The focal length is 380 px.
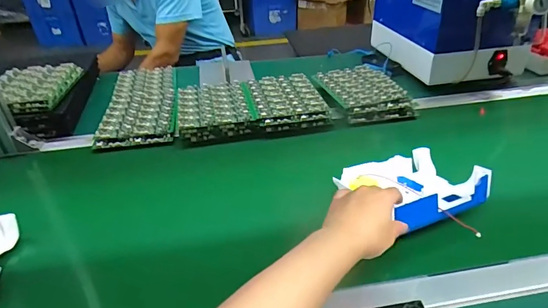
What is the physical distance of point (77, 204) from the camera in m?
0.849

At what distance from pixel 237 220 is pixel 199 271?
0.595 ft

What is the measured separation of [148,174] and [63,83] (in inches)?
11.84

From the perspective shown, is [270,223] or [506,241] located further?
[270,223]

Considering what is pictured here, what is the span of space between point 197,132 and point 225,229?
504 mm

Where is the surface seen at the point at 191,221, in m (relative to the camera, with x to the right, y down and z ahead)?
(-0.238, 0.193, 1.084)

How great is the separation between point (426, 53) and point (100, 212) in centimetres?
83.8

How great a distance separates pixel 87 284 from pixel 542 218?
1.113 meters

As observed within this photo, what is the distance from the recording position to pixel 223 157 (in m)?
1.093

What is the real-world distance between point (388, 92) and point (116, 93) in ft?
2.036

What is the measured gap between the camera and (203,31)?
50.10 inches

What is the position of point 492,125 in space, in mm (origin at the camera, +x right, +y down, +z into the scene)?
(546, -71, 946)

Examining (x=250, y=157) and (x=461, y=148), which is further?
(x=250, y=157)

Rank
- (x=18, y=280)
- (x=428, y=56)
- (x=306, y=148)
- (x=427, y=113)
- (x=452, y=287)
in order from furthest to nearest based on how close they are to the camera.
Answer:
(x=306, y=148)
(x=427, y=113)
(x=428, y=56)
(x=18, y=280)
(x=452, y=287)

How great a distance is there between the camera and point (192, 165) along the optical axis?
41.61 inches

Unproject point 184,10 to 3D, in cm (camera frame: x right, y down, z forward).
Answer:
(-27.1, -43.4, 114.4)

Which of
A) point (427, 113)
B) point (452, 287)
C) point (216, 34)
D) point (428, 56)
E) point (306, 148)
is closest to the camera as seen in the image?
point (452, 287)

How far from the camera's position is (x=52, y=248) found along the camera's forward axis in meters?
0.821

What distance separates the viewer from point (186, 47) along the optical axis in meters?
1.229

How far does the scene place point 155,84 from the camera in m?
0.938

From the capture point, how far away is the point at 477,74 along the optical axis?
34.09 inches

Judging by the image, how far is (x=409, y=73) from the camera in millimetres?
932
